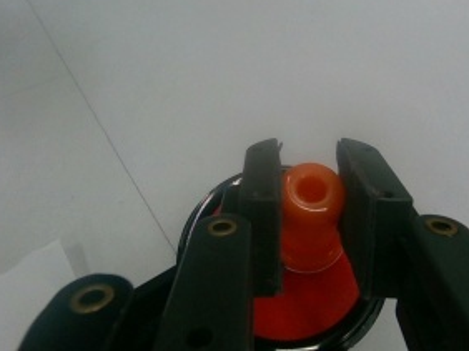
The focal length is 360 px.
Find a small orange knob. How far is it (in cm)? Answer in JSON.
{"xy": [313, 188], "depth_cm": 9.4}
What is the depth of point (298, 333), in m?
0.101
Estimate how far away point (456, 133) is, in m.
0.168
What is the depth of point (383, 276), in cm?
7.6
